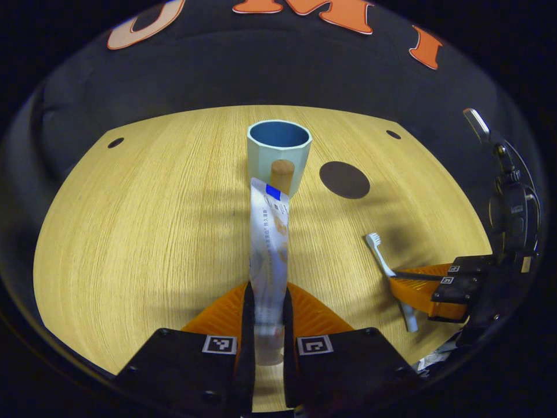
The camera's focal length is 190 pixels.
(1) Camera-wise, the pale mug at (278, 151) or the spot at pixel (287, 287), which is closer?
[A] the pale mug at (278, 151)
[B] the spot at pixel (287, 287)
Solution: B
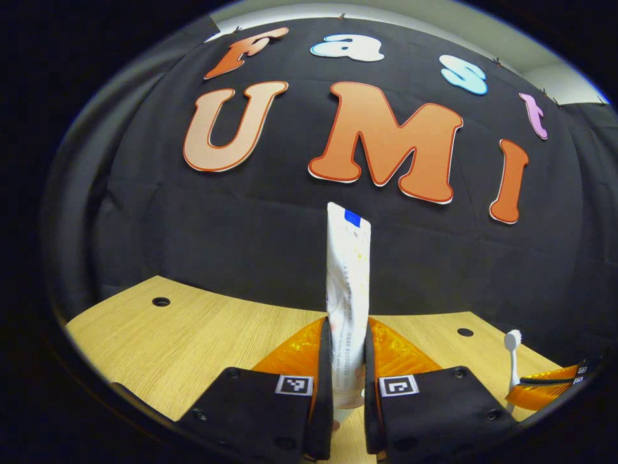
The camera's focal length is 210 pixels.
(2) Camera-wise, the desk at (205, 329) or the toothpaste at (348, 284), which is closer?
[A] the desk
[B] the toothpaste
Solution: B
